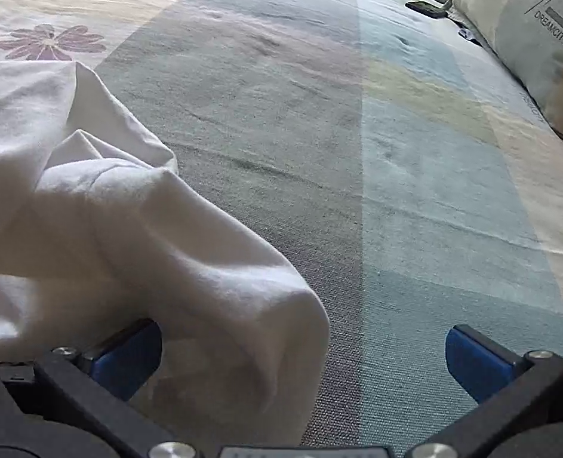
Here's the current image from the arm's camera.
Question: Of the two, point (404,160) and point (471,43), which one is farther back?
Answer: point (471,43)

Question: Of the two, point (310,203) and point (464,39), which one is farther back?
Answer: point (464,39)

Question: Of the two, point (382,286) and point (120,60), which one is farther back?
Answer: point (120,60)

Question: How far would I have to move to get from point (382,286) to point (404,160) in a straight line (cm)?
Answer: 15.2

Question: What is the direct line distance between point (310,203) and point (120,60) (cm)?
Answer: 22.1

Question: Depth to point (318,249), please. [cm]
Answer: 25.8

Question: Straight-line distance, point (471,43) to point (318,249) (cm)?
Answer: 78.6

